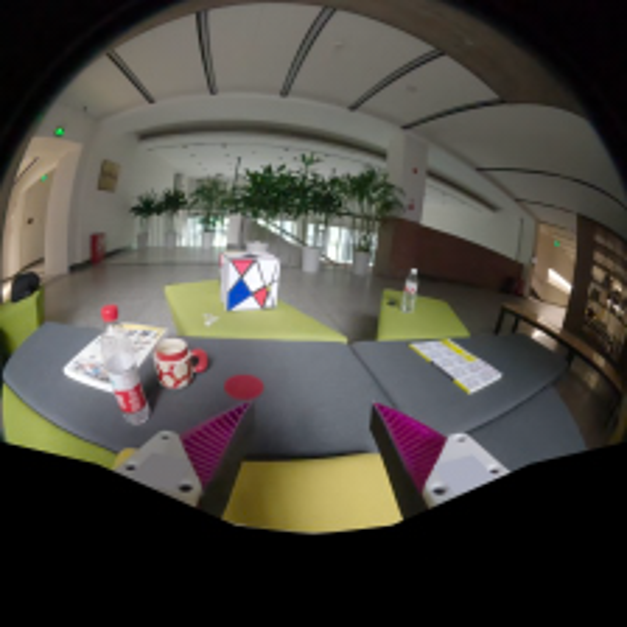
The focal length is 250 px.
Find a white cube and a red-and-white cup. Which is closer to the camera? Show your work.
White cube: at (247, 281), depth ≈ 90.8 cm
Red-and-white cup: at (174, 362), depth ≈ 44.4 cm
Compare the depths: 44.4 < 90.8
Answer: red-and-white cup
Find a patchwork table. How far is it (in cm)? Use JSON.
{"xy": [331, 359], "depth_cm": 69.8}
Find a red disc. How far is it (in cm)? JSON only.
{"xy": [244, 387], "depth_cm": 51.9}
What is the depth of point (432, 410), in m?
0.507
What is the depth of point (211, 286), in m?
1.209
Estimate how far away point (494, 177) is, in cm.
395.6
